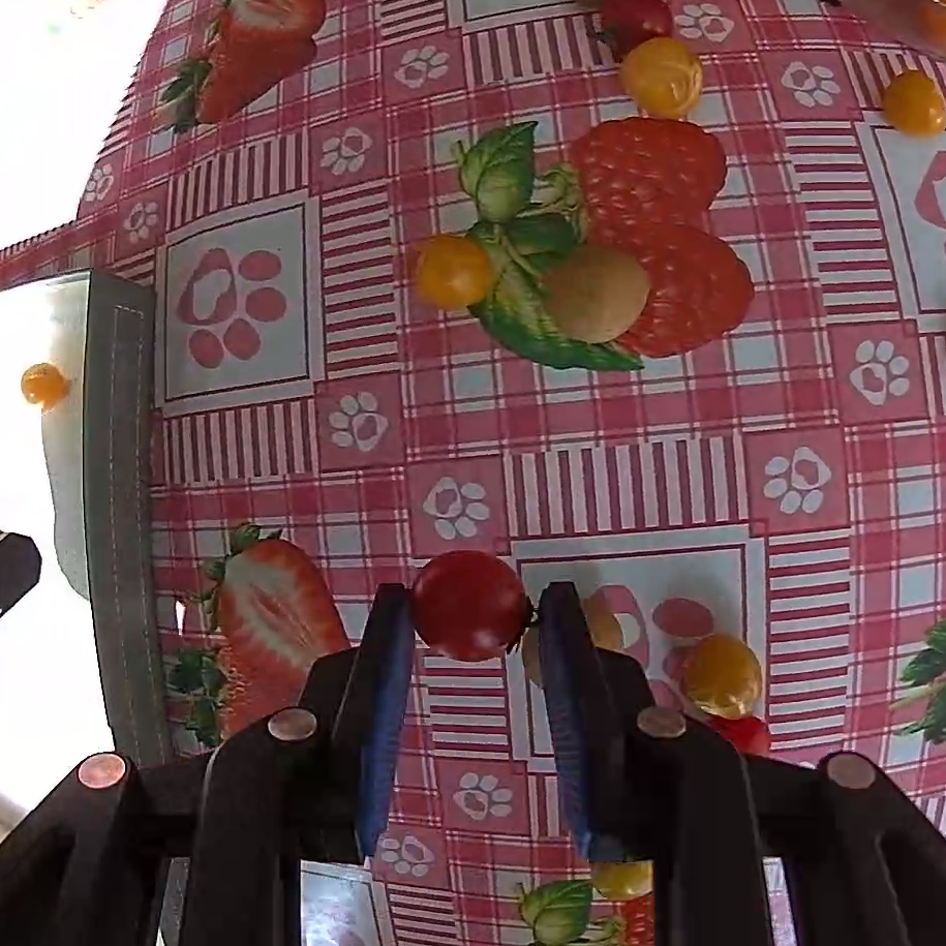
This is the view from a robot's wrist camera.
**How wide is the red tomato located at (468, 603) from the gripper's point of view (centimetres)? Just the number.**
2.2

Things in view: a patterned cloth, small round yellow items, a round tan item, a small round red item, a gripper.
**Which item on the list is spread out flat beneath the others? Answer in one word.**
Cloth

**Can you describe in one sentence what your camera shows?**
A black two-fingered gripper is over a pink and white checked cloth printed with strawberries and paw prints, with small round red, yellow and tan items scattered around.

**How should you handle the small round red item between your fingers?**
Grip gently to avoid squashing it.

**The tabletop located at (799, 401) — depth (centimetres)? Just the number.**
15.8

